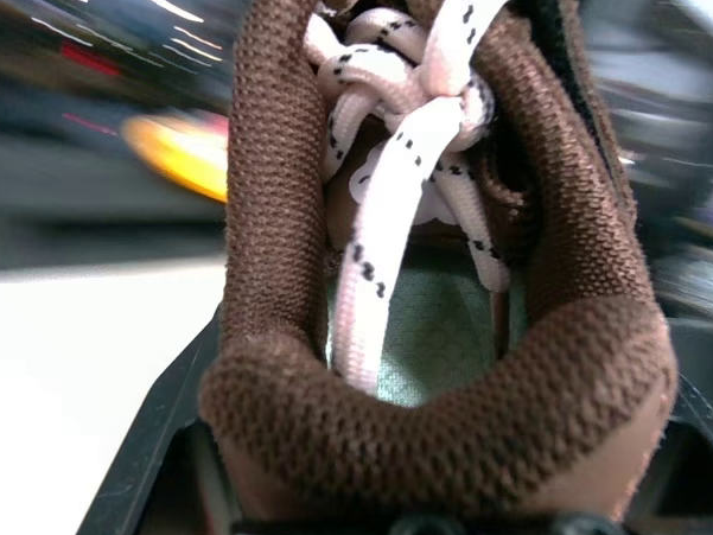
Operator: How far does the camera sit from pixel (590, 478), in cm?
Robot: 5.4 centimeters
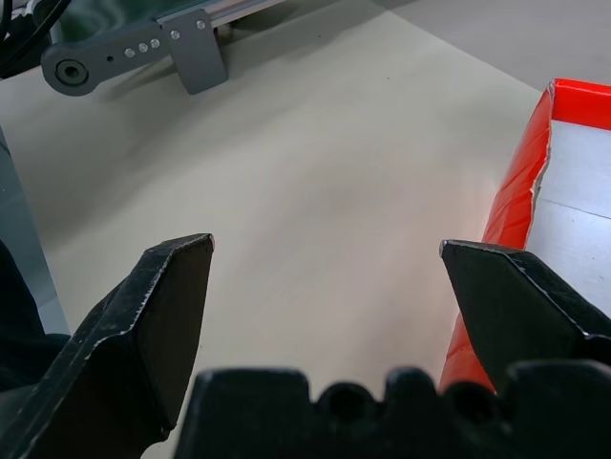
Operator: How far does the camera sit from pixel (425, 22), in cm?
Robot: 34.2 centimeters
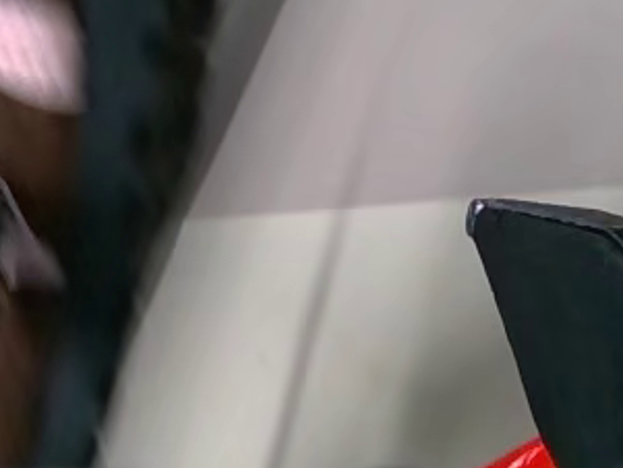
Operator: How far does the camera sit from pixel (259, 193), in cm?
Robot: 38.9 centimeters
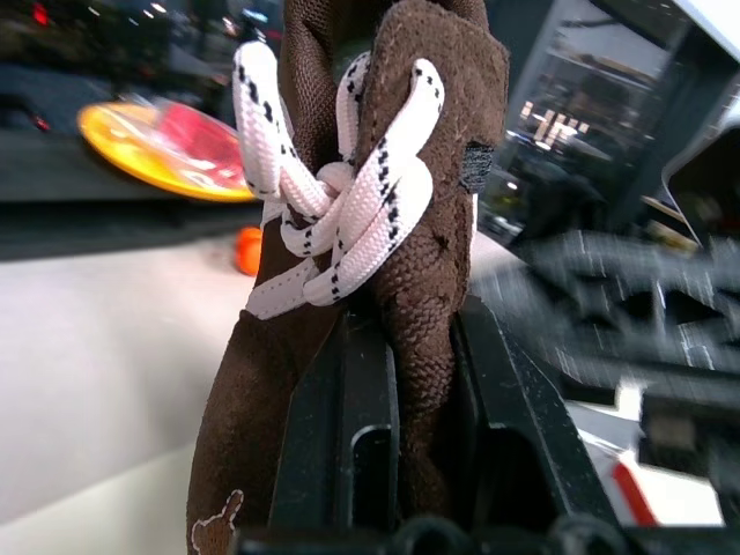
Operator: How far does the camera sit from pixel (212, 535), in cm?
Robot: 9.8 centimeters
